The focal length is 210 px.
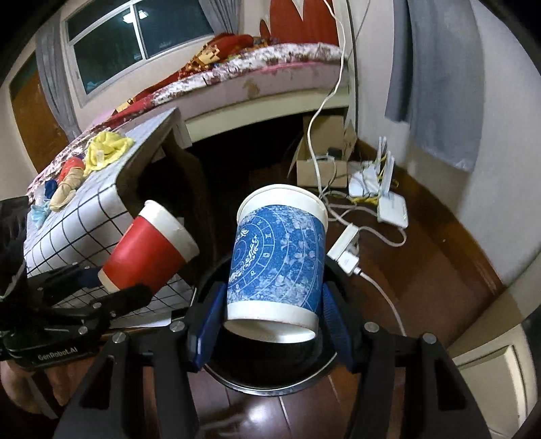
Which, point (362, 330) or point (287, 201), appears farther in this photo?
point (287, 201)

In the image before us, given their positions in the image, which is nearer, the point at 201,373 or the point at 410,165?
the point at 201,373

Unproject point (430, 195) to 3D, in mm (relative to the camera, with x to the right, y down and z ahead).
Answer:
(557, -132, 571)

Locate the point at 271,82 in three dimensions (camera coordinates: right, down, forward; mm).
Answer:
(-4, -557, 622)

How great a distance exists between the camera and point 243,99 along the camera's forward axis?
0.65 metres

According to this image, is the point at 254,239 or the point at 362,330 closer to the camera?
the point at 362,330

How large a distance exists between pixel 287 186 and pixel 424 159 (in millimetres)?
705

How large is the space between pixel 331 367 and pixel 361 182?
67.8 cm

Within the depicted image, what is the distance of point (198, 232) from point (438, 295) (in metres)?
0.73

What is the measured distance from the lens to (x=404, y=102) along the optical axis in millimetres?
386

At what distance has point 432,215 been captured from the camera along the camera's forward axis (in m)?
0.56

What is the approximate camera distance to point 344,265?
48.8 centimetres

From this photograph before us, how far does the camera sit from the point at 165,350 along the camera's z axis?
60 mm

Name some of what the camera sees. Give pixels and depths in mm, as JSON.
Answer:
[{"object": "glossy wood floor", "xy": [422, 276], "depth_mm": 471}]

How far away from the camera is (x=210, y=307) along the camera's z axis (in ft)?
0.29

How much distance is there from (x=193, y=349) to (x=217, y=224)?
0.71 meters

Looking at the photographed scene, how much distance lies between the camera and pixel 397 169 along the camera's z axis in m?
0.71

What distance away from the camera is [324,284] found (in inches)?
4.45
